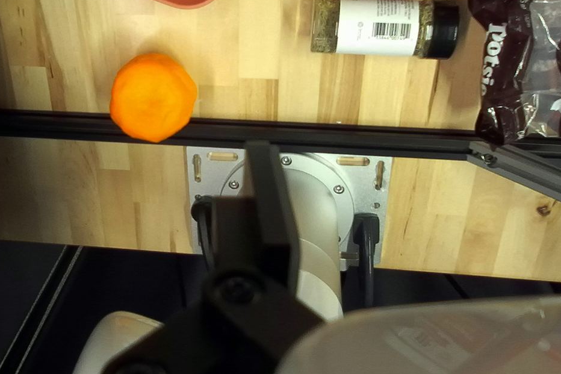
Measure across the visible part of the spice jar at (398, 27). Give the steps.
Physical span: about 10.6 cm
Endpoints: (312, 23), (458, 30)
Span in the image = sqrt((458 - 312)^2 + (30 - 23)^2) = 146 px
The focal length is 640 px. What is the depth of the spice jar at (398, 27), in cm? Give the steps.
Depth = focal length * physical span / span in the image = 640 * 10.6 / 146 = 46.5 cm
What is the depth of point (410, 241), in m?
0.615
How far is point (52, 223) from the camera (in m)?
0.675
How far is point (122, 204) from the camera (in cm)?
64.8
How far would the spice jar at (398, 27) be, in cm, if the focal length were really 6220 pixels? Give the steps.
Depth = focal length * physical span / span in the image = 6220 * 10.6 / 146 = 451.6 cm
